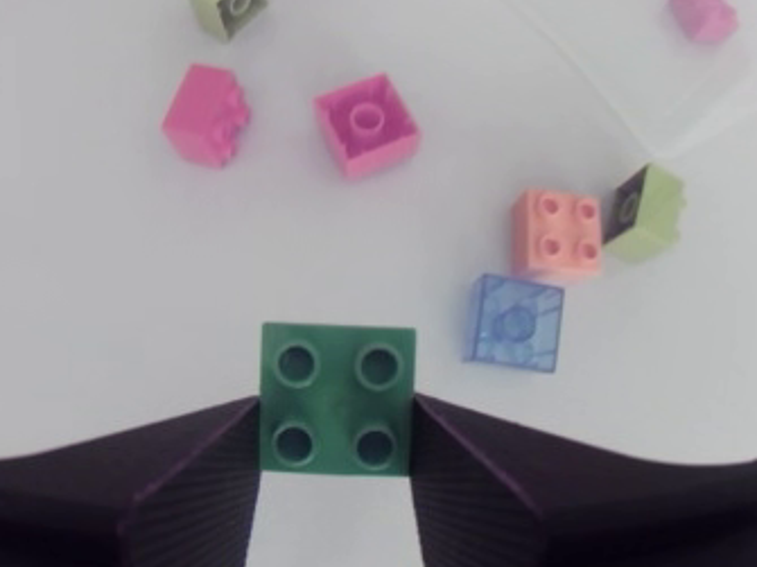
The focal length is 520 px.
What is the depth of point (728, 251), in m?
0.198
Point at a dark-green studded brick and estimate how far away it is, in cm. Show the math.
Location: (337, 389)
Edge pixels: (334, 472), (339, 325)
Apparent span = √((339 - 334)² + (472 - 325)²) = 147 px
True span ≈ 2.9 cm
Depth = focal length × true span / apparent span = 520 × 2.9 / 147 = 10.3 cm
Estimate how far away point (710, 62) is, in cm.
22.1
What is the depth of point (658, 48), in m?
0.223
